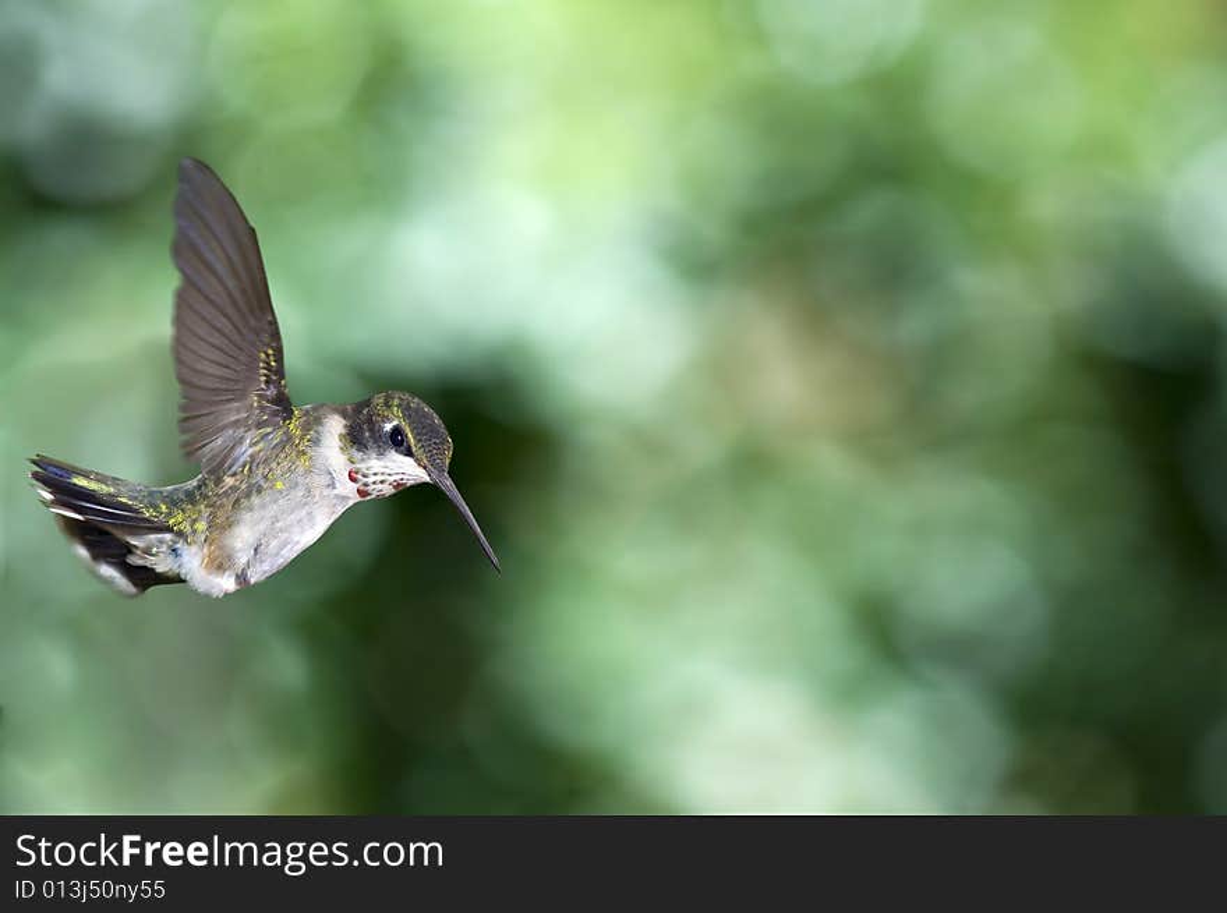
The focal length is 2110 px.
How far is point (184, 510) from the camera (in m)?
0.305
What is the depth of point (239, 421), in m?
0.300
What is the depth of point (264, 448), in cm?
29.6
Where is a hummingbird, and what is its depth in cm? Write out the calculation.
Location: (243, 435)
Opposite edges: (214, 594), (230, 193)
Size in pixels = sqrt((230 - 214)^2 + (594 - 193)^2) = 401 px
Real size: about 5.4 cm
Depth = focal length * real size / size in pixels = 2110 * 5.4 / 401 = 28.4 cm
